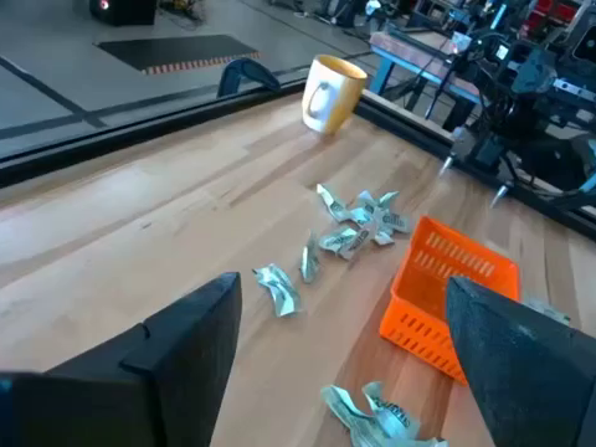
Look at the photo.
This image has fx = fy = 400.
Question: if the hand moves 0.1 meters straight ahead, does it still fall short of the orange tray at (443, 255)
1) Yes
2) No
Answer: 1

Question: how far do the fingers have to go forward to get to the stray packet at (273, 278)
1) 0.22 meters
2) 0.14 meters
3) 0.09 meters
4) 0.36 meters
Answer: 1

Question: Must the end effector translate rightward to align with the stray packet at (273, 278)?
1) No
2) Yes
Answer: 1

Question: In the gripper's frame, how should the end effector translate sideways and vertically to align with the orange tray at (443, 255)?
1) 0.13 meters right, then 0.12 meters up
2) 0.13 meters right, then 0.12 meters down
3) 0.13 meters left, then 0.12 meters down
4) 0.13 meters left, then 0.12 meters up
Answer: 2

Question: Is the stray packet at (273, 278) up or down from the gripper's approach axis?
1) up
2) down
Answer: 2

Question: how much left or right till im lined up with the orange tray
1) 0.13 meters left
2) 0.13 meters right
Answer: 2

